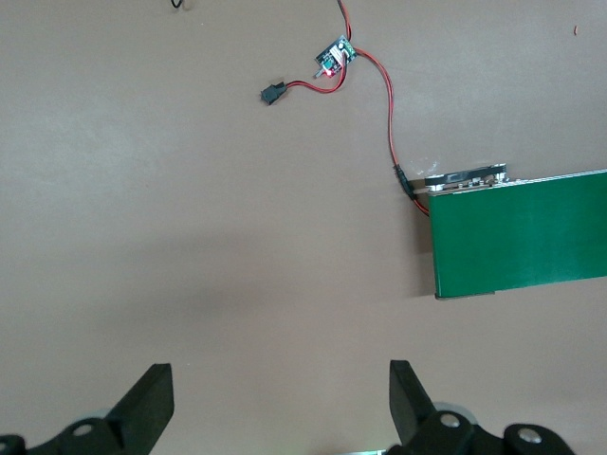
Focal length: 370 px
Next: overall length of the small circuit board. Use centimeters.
about 6.2 centimeters

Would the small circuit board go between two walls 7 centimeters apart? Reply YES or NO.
YES

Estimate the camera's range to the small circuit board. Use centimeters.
about 51.7 centimeters

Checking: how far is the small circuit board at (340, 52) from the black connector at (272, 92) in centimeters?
about 11.0 centimeters

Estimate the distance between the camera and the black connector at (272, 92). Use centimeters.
about 52.8 centimeters

